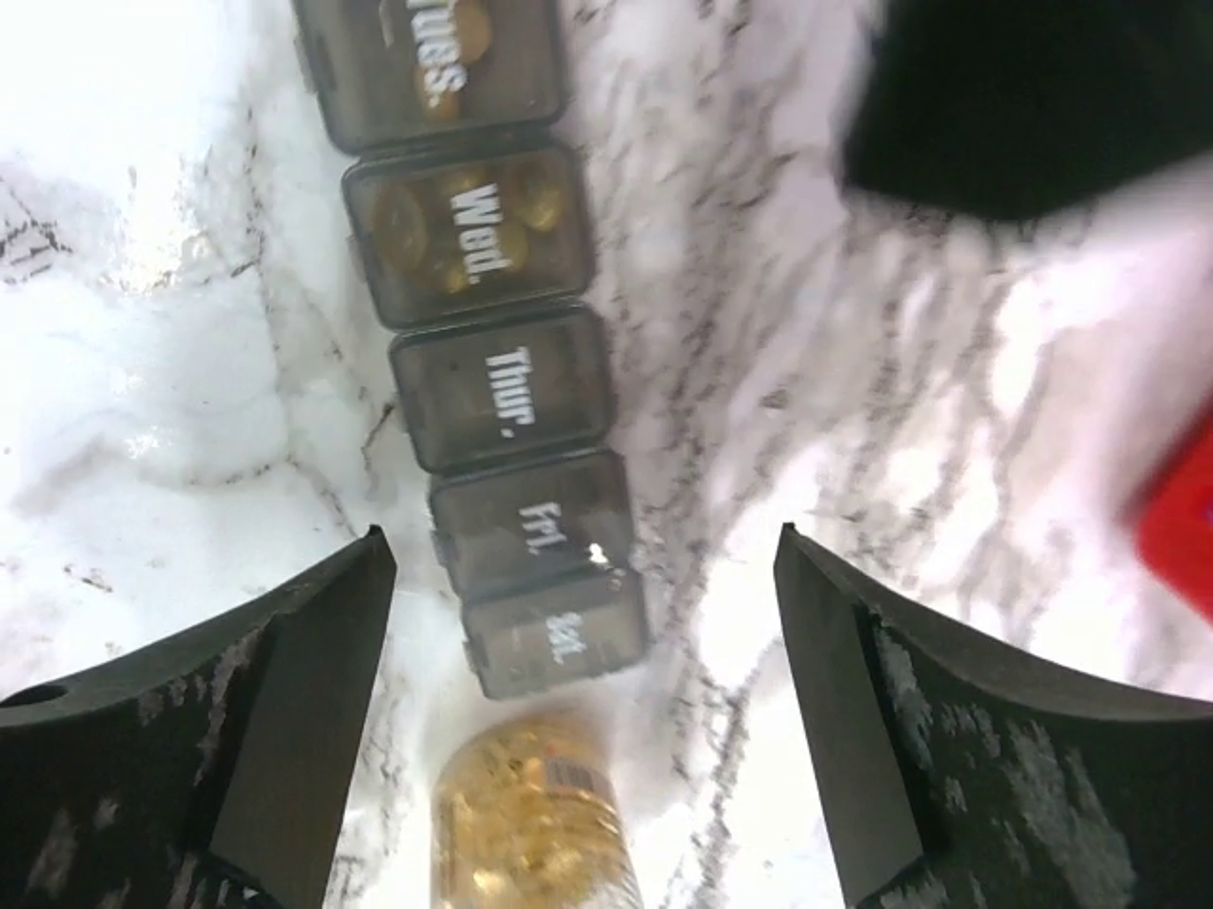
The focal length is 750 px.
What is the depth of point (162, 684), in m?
0.079
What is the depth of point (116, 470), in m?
0.151
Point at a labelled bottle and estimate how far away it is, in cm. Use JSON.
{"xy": [527, 832], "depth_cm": 17.0}
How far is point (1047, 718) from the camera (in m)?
0.059
